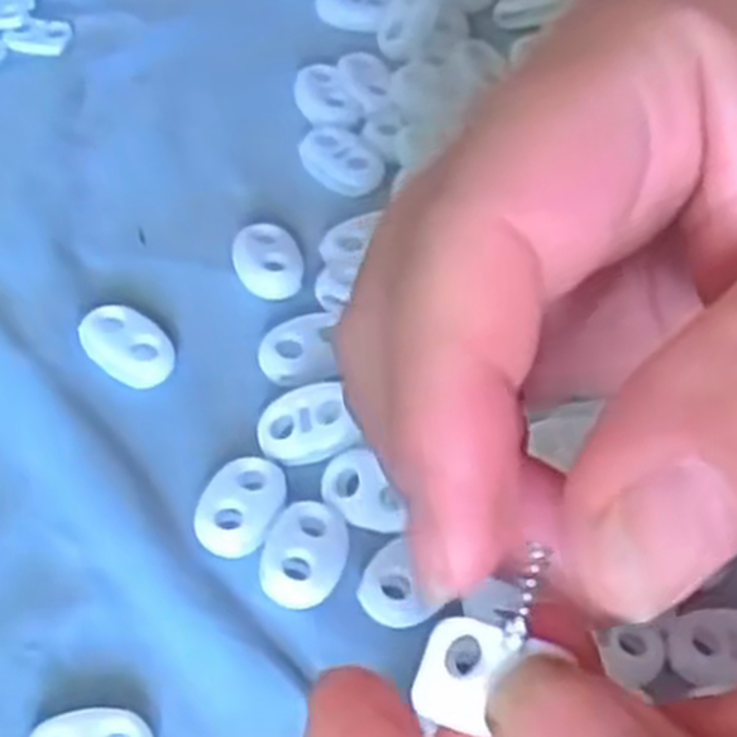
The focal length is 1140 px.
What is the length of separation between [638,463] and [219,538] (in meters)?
0.109

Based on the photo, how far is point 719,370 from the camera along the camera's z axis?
0.418 feet

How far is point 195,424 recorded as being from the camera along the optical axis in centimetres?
23.5

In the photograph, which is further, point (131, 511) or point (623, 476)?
point (131, 511)

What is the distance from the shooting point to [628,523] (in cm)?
11.9

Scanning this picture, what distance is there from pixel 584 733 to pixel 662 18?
0.272 ft

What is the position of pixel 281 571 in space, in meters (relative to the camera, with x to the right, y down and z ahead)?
(-0.016, 0.038, 0.210)

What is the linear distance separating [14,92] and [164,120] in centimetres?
4.1

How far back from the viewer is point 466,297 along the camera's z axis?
130 millimetres

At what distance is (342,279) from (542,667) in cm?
14.3

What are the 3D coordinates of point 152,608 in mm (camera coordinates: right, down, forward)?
(-40, 44, 205)

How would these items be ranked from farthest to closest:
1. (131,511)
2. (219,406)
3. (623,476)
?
(219,406), (131,511), (623,476)

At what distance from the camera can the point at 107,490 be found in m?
0.219

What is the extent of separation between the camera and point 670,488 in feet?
0.401

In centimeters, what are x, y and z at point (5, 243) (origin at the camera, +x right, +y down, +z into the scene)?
(-8.3, -2.9, 25.5)

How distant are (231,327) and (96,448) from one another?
0.147 feet

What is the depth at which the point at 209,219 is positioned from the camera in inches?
10.62

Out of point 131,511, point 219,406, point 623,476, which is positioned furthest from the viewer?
point 219,406

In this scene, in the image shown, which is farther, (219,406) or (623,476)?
(219,406)

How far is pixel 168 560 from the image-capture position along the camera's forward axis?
8.30 inches

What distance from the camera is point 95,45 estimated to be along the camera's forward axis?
0.304 m

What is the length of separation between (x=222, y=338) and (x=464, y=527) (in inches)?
5.27
